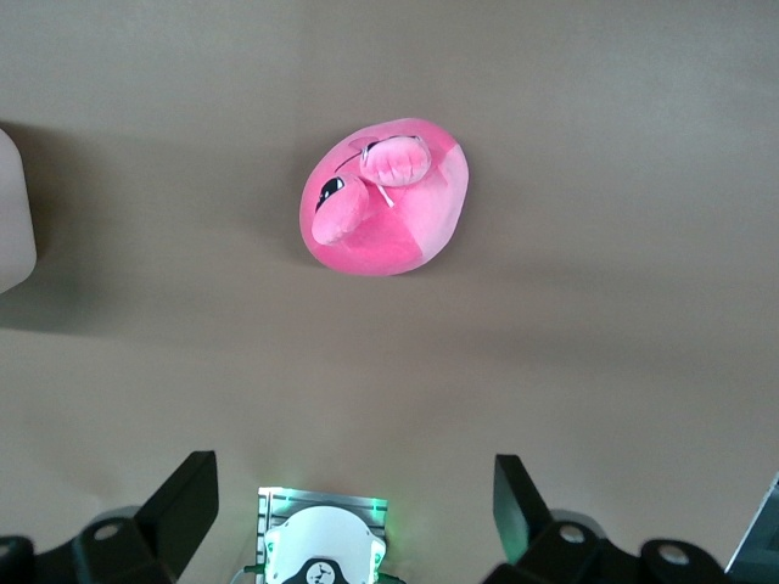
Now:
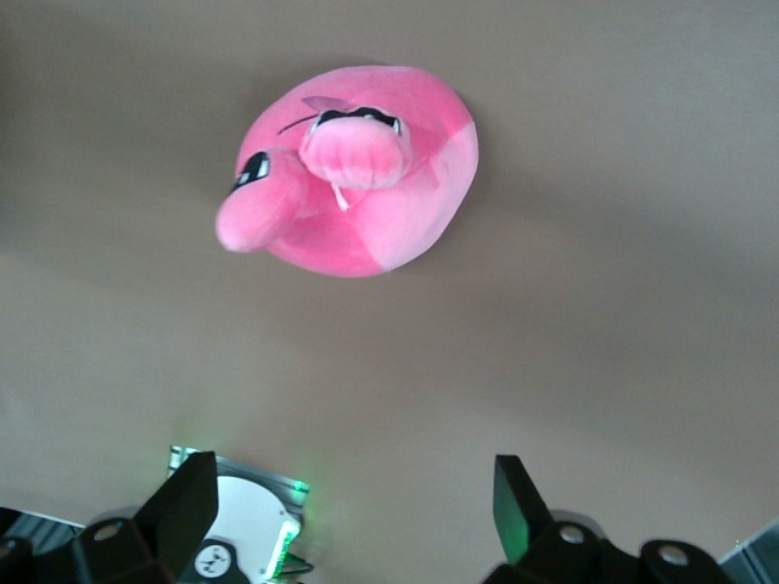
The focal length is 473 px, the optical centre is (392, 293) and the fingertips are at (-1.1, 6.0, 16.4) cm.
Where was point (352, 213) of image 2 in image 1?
[397, 208]
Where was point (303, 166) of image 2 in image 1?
[362, 179]
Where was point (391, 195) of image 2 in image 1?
[419, 191]
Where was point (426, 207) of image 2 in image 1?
[442, 200]
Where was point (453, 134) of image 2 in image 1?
[448, 150]
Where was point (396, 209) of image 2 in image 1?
[424, 202]
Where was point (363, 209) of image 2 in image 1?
[403, 204]
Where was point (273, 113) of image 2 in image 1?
[325, 164]
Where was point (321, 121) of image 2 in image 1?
[369, 147]
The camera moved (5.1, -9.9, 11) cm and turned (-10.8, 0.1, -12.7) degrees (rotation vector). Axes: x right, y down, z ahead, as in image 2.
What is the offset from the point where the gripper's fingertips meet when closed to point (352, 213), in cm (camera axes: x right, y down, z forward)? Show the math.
Match in image 1: (397, 208)
Lens distortion: small
With the camera's turn undone = (397, 208) rotated by (10.8, -0.1, 12.7) degrees = (426, 116)
Disparity in y = 116 - 213 = -97 px
Pixels from centre = 116 - 293 = -177 px
Depth = (focal length * move down - pixels from centre * move ahead) / disparity = (473 * (-9.9) - (-177) * 11) / (-97) = (-4682.7 - (-1947)) / (-97) = -2735.7 / (-97) = 28.2 cm
Right of the camera = (x - centre x) * depth / focal length = (352 - 392) * 28.2 / 473 = -2.4 cm
Down from the camera = (y - centre y) * depth / focal length = (213 - 293) * 28.2 / 473 = -4.8 cm
Offset = (right, down, depth) - fingertips = (-2.4, -4.8, 28.2) - (-1.1, 6.0, 16.4) = (-1.3, -10.8, 11.8) cm
Between the fingers? no
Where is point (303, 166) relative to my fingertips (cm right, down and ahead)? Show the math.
Match in image 1: (362, 179)
Lens distortion: small
With the camera's turn undone = (362, 179) rotated by (10.8, -0.1, 12.7) degrees = (397, 75)
Disparity in x = 397 - 303 = 94 px
Pixels from centre = 397 - 392 = 5 px
Depth = (focal length * move right - pixels from centre * move ahead) / disparity = (473 * 5.1 - 5 * 11) / 94 = (2412.3 - 55) / 94 = 2357.3 / 94 = 25.1 cm
Right of the camera = (x - centre x) * depth / focal length = (303 - 392) * 25.1 / 473 = -4.7 cm
Down from the camera = (y - centre y) * depth / focal length = (166 - 293) * 25.1 / 473 = -6.7 cm
Offset = (right, down, depth) - fingertips = (-4.7, -6.7, 25.1) - (-1.1, 6.0, 16.4) = (-3.6, -12.7, 8.7) cm
Between the fingers? no
